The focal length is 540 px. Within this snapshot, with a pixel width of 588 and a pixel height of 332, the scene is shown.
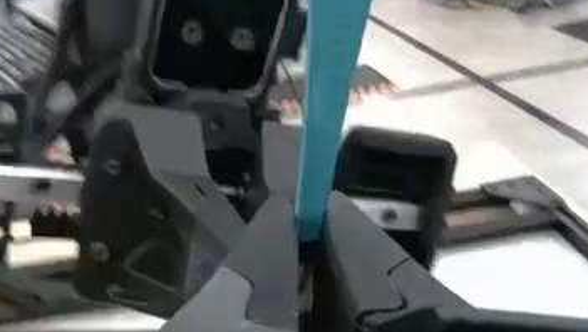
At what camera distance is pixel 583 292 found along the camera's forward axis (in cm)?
49.1

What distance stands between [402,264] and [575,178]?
243.5cm

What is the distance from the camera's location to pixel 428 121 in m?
2.803

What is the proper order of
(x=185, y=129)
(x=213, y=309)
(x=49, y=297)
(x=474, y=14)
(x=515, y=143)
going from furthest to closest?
(x=474, y=14) > (x=515, y=143) > (x=49, y=297) > (x=185, y=129) > (x=213, y=309)

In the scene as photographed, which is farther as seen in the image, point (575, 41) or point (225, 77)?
point (575, 41)

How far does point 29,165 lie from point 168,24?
0.065 meters

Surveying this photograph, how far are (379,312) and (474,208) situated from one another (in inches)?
21.70

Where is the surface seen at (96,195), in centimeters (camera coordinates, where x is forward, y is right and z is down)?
(15.1, -5.7, 0.8)

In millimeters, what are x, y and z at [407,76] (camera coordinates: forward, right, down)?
(3351, 678, -546)

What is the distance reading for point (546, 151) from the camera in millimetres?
2457

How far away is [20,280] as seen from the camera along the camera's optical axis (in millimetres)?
473

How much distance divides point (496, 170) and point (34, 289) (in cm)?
50.3

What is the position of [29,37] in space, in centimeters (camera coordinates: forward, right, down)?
(108.2, -56.2, -27.1)

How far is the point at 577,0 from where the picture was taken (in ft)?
14.271

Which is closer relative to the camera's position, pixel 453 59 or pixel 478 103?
pixel 478 103

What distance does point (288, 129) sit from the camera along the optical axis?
0.632ft

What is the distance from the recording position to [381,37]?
4.060 metres

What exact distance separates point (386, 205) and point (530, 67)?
3.400m

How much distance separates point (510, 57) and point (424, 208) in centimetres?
353.1

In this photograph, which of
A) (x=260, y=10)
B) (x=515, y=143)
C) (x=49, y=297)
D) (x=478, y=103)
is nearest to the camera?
(x=260, y=10)

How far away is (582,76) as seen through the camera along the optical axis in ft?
10.322

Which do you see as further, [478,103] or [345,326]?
[478,103]

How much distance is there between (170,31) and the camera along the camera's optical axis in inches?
7.16
